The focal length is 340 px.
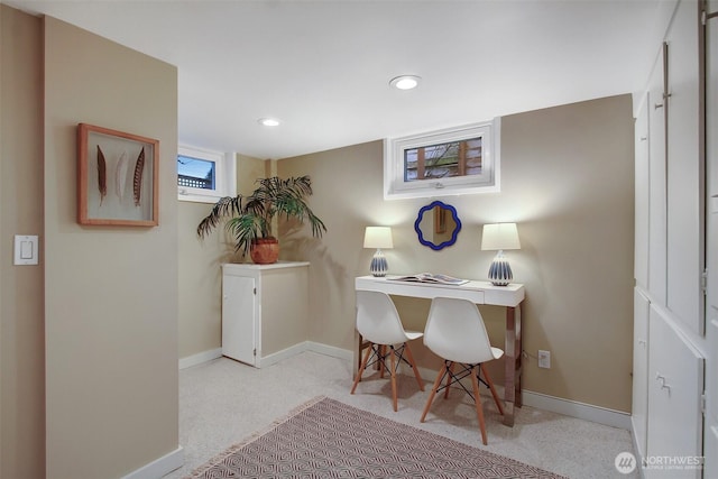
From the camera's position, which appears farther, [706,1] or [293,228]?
[293,228]

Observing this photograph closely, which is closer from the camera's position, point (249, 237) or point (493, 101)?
point (493, 101)

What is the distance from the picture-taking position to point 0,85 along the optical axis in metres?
1.38

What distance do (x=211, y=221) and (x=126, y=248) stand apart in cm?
190

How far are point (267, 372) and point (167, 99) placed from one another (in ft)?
7.97

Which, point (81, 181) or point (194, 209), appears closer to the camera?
point (81, 181)

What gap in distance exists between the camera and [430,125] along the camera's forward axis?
9.55ft

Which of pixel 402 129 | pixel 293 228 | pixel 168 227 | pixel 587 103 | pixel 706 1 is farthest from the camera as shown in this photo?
pixel 293 228

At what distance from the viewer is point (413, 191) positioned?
3.19 meters

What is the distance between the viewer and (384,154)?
330 cm

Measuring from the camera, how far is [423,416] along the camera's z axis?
2.33 metres

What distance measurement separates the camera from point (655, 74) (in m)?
1.57

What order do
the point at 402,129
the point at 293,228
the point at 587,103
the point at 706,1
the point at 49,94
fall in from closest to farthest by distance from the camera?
the point at 706,1 → the point at 49,94 → the point at 587,103 → the point at 402,129 → the point at 293,228

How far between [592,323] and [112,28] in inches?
127

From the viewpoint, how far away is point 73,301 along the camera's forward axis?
1.54 meters

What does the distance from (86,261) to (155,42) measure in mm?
1092

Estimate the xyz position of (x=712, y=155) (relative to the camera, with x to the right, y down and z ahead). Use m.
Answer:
(0.90, -0.21, 0.88)

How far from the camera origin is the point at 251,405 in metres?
2.60

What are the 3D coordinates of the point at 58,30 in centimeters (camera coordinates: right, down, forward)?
(-130, -90, 149)

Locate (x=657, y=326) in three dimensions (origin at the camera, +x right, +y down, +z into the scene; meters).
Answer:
(1.26, 0.37, 1.45)

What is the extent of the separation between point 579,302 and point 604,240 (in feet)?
1.49

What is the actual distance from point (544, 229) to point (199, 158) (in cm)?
331

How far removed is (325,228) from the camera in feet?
12.3
